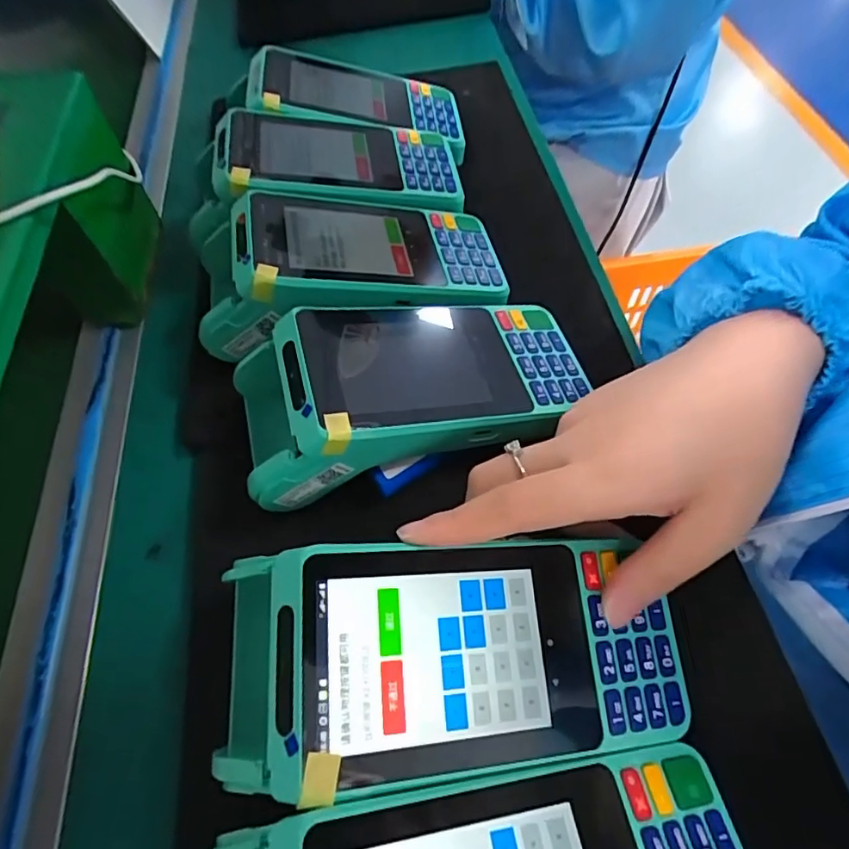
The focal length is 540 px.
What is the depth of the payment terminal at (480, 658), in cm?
19.7
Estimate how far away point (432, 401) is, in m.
0.236
